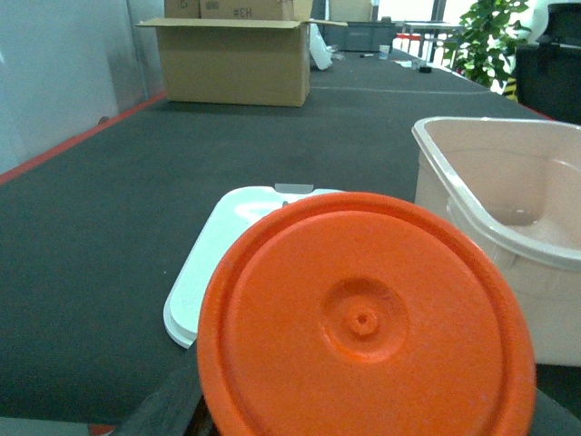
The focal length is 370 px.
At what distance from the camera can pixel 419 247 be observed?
0.217ft

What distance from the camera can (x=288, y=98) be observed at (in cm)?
117.6

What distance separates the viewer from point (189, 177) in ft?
2.320

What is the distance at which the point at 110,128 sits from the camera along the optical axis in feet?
3.176

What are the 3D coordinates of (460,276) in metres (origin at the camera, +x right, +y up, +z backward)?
(0.029, -0.009, -0.065)

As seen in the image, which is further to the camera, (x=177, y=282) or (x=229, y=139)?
(x=229, y=139)

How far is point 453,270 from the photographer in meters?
0.065

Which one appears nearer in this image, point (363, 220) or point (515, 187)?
point (363, 220)

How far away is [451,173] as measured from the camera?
344 millimetres

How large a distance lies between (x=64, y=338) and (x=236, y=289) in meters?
0.388

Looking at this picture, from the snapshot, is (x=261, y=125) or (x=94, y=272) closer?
(x=94, y=272)

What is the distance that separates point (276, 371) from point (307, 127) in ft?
3.215

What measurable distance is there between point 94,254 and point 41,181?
0.314 metres

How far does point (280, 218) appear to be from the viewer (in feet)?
0.221

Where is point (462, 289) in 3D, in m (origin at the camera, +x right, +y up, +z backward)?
(0.029, -0.011, -0.065)

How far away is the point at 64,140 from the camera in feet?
2.905

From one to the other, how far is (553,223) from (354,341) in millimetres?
561

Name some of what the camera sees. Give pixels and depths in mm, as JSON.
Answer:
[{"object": "capacitor", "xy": [363, 318], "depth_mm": 66}]
